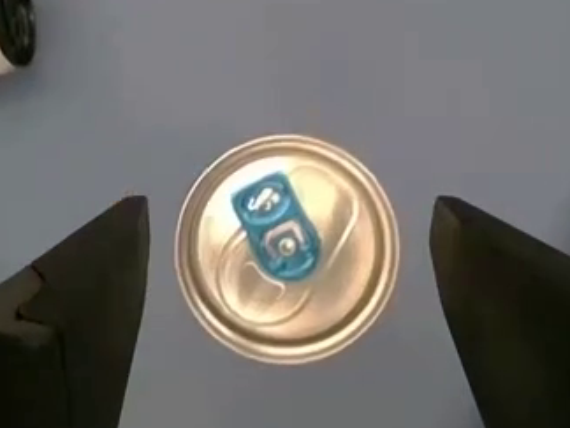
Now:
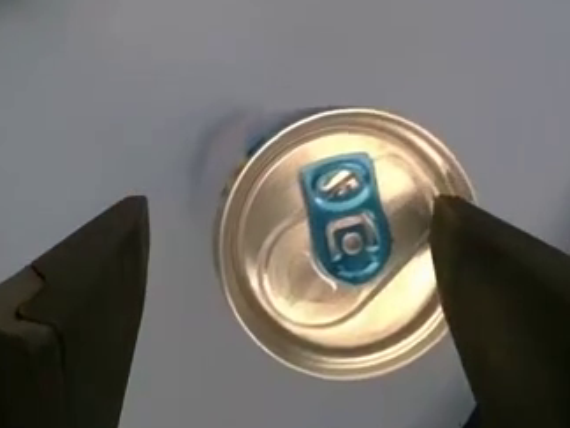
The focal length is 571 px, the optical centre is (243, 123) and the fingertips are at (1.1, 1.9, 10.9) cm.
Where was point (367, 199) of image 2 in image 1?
[290, 209]
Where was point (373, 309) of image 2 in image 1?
[316, 303]
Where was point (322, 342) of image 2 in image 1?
[275, 342]
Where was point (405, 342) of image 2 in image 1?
[347, 335]
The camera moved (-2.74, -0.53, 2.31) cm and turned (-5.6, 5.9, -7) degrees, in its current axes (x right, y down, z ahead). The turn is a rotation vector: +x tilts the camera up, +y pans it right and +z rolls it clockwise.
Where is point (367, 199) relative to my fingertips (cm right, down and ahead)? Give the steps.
In image 1: (290, 209)
Lens distortion: small
With the camera's turn undone = (290, 209) rotated by (5.6, -5.9, 7) degrees = (224, 154)
Shift in x = 224 − 367 = -143 px
Pixels from centre = 224 − 243 = -19 px
Depth = (focal length × move right − pixels from centre × move ahead) / shift = (571 × (-2.74) − (-19) × 2.31) / (-143) = (-1564.54 − (-43.89)) / (-143) = -1520.65 / (-143) = 10.6 cm
Right of the camera = (x − centre x) × depth / focal length = (367 − 243) × 10.6 / 571 = 2.3 cm
Down from the camera = (y − centre y) × depth / focal length = (199 − 123) × 10.6 / 571 = 1.4 cm
From the fingertips = (right, down, depth) − fingertips = (2.3, 1.4, 10.6) − (1.1, 1.9, 10.9) = (1.2, -0.5, -0.3) cm
Is that point where the fingertips would close? yes
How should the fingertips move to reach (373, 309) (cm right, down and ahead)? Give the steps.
In image 1: (316, 303)
Lens distortion: small
With the camera's turn undone = (316, 303) rotated by (5.6, -5.9, 7) degrees = (237, 246)
Shift in x = 237 − 373 = -136 px
Pixels from centre = 237 − 243 = -6 px
Depth = (focal length × move right − pixels from centre × move ahead) / shift = (571 × (-2.74) − (-6) × 2.31) / (-136) = (-1564.54 − (-13.86)) / (-136) = -1550.68 / (-136) = 11.4 cm
Right of the camera = (x − centre x) × depth / focal length = (373 − 243) × 11.4 / 571 = 2.6 cm
Down from the camera = (y − centre y) × depth / focal length = (309 − 123) × 11.4 / 571 = 3.7 cm
From the fingertips = (right, down, depth) − fingertips = (2.6, 3.7, 11.4) − (1.1, 1.9, 10.9) = (1.5, 1.8, 0.5) cm
Is that point where the fingertips would close? no
